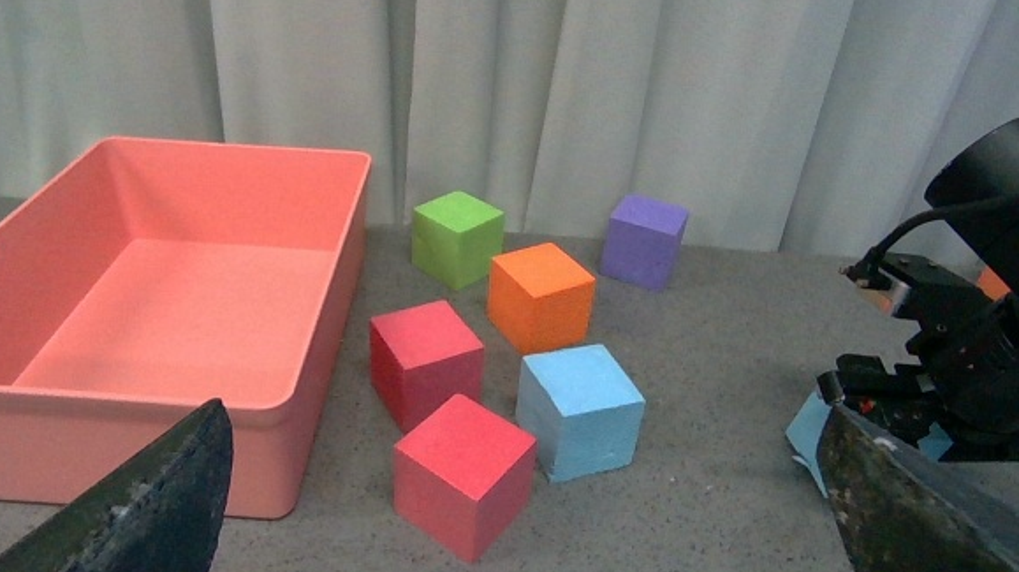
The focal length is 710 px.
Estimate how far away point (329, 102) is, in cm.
66.1
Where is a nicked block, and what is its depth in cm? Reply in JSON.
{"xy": [465, 463], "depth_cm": 38.3}
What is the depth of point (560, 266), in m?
0.56
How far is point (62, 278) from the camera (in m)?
0.56
